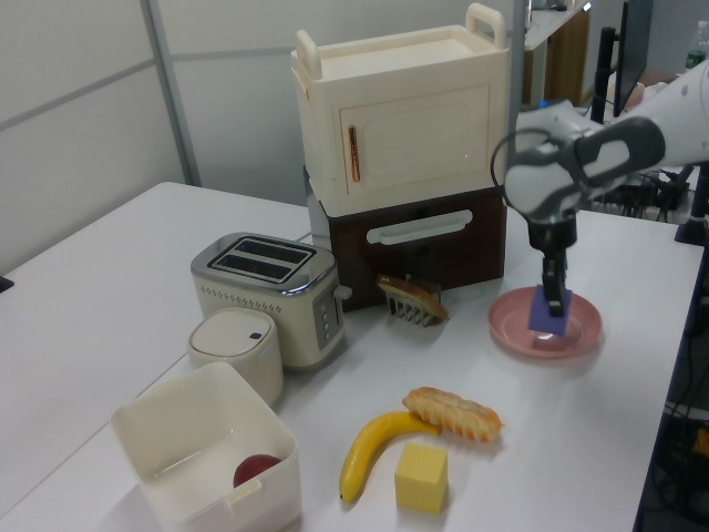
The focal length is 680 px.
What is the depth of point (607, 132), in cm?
78.4
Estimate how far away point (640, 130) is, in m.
0.749
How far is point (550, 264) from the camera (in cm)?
107.8
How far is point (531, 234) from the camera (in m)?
1.081
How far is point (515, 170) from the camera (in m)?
0.911
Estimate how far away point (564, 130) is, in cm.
95.9
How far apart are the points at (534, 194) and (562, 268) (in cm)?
24.1
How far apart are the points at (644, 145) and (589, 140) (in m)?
0.071
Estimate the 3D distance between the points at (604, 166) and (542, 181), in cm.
9.6
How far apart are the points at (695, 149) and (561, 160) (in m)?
0.159
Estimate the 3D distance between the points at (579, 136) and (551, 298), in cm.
28.2
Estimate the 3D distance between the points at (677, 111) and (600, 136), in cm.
8.9
